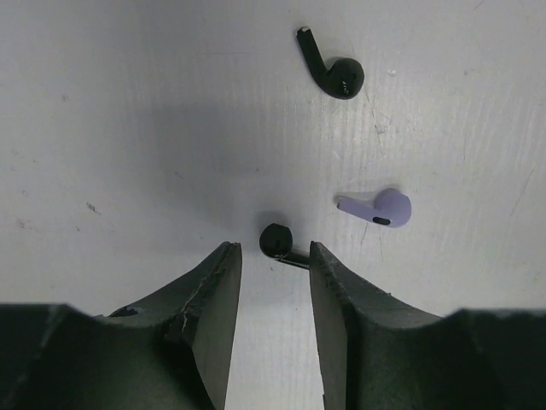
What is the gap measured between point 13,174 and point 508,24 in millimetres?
217

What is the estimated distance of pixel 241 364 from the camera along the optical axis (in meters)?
0.190

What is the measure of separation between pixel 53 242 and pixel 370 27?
17.0 cm

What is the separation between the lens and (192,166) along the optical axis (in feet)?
0.484

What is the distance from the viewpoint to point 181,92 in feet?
0.447

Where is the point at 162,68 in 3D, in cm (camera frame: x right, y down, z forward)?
(-4.4, -5.6, 13.3)

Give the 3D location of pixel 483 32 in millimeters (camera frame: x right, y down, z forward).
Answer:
(84, -70, 132)

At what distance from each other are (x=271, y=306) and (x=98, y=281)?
8.9 centimetres

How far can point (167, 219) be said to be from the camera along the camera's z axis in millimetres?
156

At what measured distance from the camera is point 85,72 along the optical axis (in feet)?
0.433

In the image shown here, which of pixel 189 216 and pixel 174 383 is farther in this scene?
pixel 189 216

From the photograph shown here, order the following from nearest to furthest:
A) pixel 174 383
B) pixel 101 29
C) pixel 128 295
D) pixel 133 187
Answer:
pixel 174 383 → pixel 101 29 → pixel 133 187 → pixel 128 295

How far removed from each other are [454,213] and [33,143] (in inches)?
7.61

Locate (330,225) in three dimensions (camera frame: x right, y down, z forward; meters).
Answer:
(0.027, 0.008, 0.160)

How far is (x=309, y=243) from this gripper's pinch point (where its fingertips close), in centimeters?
2.2

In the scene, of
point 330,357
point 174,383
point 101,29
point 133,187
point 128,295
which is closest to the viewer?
point 174,383

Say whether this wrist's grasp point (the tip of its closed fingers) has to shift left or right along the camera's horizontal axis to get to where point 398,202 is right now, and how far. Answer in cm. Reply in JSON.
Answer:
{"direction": "right", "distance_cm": 5.7}

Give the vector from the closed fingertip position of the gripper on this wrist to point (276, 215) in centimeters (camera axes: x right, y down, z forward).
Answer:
(0.2, -1.5, 0.8)

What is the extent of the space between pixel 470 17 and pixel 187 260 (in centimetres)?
16.0

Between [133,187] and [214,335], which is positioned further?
[133,187]

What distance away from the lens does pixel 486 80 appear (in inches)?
5.46

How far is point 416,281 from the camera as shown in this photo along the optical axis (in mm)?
174

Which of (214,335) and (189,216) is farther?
(189,216)

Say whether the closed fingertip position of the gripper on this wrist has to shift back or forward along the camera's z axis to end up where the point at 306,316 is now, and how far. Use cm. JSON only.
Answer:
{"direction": "forward", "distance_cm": 3.0}

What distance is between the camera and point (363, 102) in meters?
0.140

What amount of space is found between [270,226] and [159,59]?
8.4 cm

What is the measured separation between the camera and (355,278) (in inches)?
3.92
